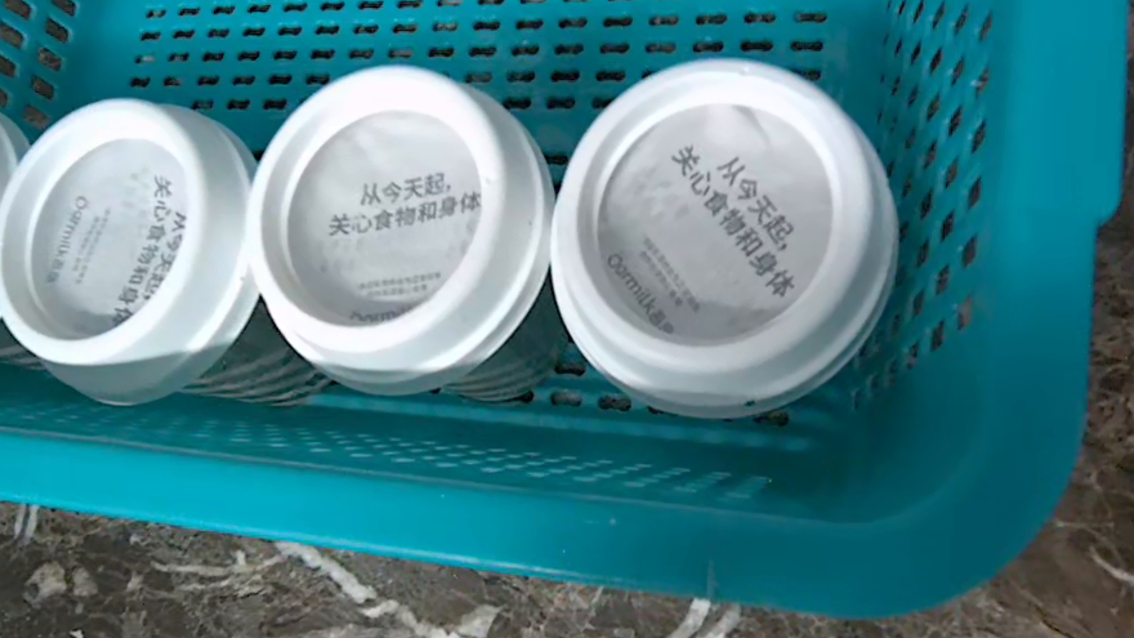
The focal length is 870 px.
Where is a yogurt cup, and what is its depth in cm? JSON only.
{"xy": [728, 204], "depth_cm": 18.9}
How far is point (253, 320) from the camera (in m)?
0.228
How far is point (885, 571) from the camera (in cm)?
13.4
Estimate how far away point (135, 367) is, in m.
0.210
